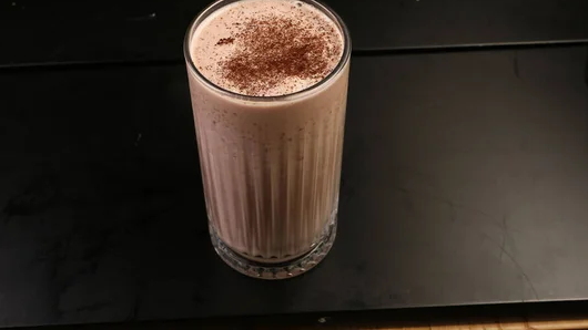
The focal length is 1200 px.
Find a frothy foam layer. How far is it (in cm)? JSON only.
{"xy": [266, 47], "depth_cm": 57.1}
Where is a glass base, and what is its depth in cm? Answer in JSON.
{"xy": [276, 267], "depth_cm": 62.8}
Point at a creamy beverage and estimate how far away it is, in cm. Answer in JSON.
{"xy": [269, 126], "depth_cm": 54.7}
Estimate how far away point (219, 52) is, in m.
0.57
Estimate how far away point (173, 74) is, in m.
0.72
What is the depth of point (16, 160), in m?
0.68
